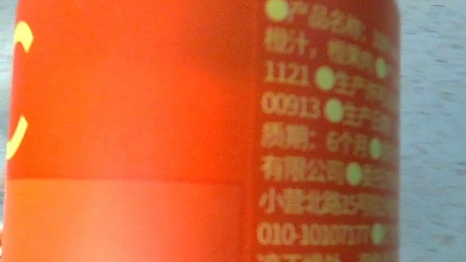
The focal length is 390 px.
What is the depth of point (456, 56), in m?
0.226
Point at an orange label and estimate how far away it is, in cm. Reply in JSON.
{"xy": [200, 240], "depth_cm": 4.4}
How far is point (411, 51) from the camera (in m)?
0.234
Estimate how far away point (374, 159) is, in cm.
5.2
